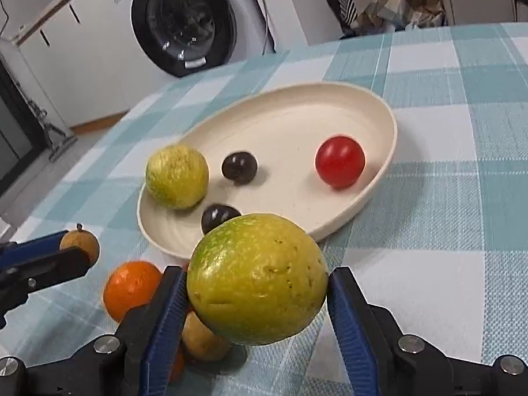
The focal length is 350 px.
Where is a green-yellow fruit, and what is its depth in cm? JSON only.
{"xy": [257, 279], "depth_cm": 10.3}
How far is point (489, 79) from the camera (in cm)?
25.4
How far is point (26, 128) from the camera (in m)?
2.075
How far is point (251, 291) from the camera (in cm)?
10.2
